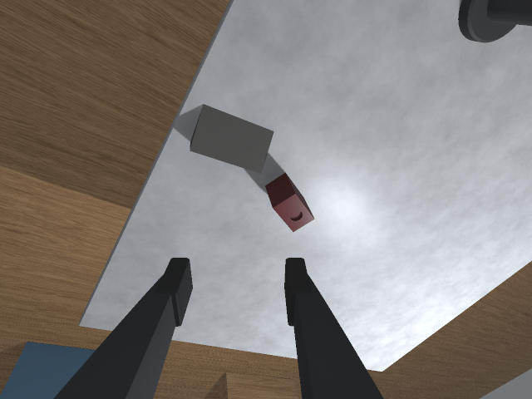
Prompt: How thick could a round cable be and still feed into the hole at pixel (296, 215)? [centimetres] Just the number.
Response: 2.1

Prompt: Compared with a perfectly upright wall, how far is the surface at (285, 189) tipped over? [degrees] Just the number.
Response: 0

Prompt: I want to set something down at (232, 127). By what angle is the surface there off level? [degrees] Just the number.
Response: 27

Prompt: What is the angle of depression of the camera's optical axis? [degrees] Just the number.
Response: 54

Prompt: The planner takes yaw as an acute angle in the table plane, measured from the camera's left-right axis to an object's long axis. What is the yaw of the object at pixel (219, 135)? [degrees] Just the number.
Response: 25

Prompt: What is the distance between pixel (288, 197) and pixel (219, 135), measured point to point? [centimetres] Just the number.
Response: 13.5

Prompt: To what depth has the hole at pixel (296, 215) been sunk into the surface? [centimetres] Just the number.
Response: 0.4

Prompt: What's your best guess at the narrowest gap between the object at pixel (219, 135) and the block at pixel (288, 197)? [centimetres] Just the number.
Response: 4.1

